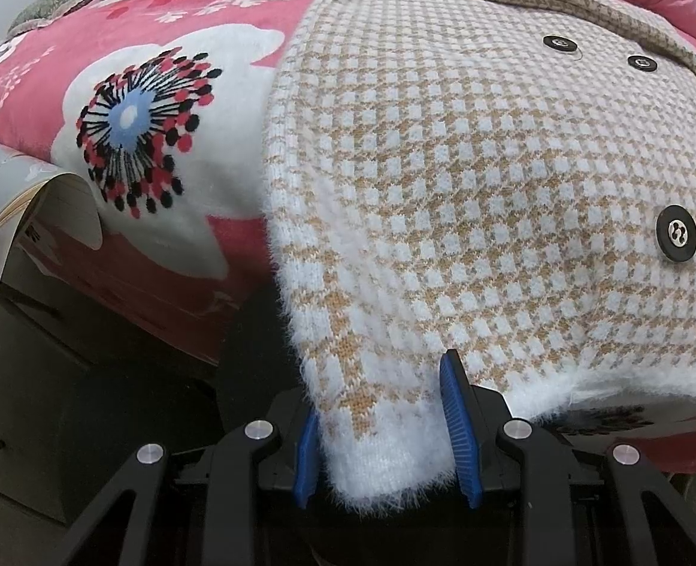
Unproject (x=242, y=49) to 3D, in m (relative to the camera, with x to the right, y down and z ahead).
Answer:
(-0.076, -0.155, 0.206)

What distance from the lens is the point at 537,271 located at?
0.463 feet

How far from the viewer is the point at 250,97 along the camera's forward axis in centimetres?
18.2

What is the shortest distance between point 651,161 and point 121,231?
1.128 feet

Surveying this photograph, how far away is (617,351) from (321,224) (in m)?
0.134

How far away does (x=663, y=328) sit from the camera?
121 mm

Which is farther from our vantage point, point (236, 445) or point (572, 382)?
point (572, 382)

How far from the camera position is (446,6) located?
23.7 cm

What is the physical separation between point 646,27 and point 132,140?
18.59 inches

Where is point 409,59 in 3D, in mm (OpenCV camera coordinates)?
(32, -128, 182)

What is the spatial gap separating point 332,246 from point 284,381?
62 millimetres

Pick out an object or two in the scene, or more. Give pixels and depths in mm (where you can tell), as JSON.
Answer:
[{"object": "fuzzy tan-and-white houndstooth cardigan", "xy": [507, 159], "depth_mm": 149}, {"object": "pink fleece blanket", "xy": [28, 69]}]

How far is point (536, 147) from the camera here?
147 millimetres

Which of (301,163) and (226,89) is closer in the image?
(301,163)

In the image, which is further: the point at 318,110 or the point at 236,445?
the point at 318,110

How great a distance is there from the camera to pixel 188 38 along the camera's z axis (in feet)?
0.738

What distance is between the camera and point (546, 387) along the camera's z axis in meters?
0.127

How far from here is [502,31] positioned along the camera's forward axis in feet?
0.695
